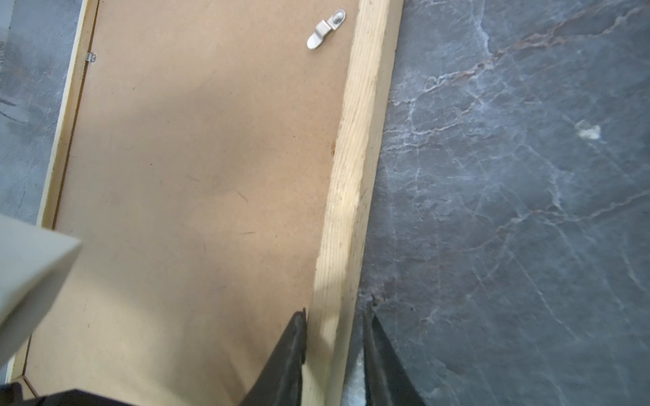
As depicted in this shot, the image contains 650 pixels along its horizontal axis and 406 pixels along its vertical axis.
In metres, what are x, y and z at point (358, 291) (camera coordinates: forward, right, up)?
(0.108, 0.011, -0.042)

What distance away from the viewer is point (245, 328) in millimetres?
123

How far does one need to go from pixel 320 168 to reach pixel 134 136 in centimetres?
17.0

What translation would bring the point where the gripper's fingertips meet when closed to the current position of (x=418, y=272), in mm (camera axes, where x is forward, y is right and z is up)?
(4, 37, 19)

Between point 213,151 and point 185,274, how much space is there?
0.245 feet

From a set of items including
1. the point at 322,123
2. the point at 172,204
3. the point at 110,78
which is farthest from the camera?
the point at 110,78

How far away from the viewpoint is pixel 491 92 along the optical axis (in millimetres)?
94

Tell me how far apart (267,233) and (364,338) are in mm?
66

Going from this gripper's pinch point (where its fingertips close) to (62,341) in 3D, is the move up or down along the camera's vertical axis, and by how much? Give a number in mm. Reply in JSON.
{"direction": "down", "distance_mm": 67}

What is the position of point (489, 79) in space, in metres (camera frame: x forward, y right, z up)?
(0.095, 0.064, 0.045)

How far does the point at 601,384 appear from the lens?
0.07m

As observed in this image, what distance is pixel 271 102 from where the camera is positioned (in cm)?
12.8

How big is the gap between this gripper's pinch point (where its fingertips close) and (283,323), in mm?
32

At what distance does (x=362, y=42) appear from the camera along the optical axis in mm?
95

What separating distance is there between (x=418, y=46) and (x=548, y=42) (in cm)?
4.8

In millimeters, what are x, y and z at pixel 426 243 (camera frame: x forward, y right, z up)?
(98, 39, -19)

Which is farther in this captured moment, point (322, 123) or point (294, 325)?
point (322, 123)

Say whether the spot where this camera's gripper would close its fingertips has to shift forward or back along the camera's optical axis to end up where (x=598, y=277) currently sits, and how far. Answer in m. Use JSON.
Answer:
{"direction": "back", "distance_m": 0.018}

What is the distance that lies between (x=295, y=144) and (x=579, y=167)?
0.374ft

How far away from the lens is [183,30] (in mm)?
168

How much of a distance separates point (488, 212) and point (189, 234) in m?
0.16

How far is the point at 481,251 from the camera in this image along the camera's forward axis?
0.295 ft

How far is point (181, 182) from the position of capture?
153mm

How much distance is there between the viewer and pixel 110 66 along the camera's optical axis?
210 millimetres

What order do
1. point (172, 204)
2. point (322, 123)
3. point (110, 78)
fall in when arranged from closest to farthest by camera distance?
point (322, 123)
point (172, 204)
point (110, 78)

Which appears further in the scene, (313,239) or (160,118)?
(160,118)
